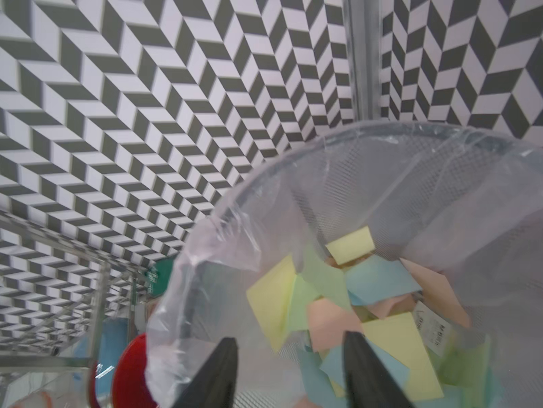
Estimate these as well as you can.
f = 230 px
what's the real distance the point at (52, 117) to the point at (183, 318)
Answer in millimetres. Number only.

263

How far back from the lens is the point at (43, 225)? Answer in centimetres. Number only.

32.6

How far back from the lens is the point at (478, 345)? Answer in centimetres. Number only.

18.8

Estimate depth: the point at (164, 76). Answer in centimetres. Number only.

25.9

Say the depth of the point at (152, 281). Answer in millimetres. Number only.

450

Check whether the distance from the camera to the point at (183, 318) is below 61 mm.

Nope.

